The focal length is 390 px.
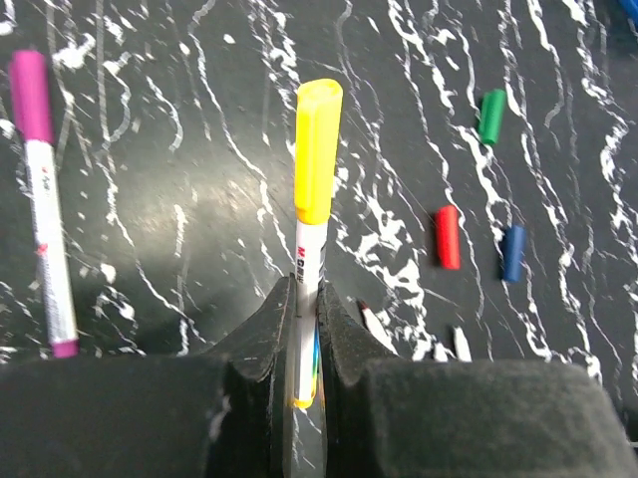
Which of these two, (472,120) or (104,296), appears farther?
(472,120)

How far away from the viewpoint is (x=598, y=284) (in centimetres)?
34.1

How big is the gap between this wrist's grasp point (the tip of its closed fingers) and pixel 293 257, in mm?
85

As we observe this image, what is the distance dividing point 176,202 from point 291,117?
8.6 centimetres

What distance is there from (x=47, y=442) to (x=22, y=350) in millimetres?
192

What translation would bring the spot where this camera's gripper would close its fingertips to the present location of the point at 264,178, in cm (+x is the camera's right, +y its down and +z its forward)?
(-2.6, -5.6, 8.0)

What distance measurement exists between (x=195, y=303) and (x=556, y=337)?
0.944 ft

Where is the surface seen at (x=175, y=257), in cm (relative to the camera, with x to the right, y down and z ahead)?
(-7.2, 0.9, 20.8)

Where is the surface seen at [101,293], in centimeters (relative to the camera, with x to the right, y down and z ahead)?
(-10.5, 2.6, 19.4)

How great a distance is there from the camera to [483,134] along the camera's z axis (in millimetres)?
290

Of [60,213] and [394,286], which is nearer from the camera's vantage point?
[60,213]

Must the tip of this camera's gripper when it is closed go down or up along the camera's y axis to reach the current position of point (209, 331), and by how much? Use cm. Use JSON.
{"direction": "down", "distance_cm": 3.0}

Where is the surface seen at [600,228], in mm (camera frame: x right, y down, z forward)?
(258, -12, 346)

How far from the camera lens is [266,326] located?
0.323ft

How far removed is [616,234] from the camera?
35.4 centimetres

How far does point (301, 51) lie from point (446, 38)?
0.119 metres

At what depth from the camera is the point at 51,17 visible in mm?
191

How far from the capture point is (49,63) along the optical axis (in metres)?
0.189

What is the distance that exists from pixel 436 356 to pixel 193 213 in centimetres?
18.4

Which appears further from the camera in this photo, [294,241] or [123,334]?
[294,241]

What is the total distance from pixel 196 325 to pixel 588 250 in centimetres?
33.2

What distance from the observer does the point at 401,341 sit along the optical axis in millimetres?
260

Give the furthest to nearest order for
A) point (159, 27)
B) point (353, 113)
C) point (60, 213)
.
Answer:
point (353, 113) → point (159, 27) → point (60, 213)

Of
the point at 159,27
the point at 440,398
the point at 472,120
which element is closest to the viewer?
the point at 440,398

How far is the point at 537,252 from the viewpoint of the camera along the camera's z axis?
12.33 inches

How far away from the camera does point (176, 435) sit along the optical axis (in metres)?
0.035

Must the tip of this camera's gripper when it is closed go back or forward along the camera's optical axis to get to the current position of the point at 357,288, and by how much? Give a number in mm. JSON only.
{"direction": "forward", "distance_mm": 100}
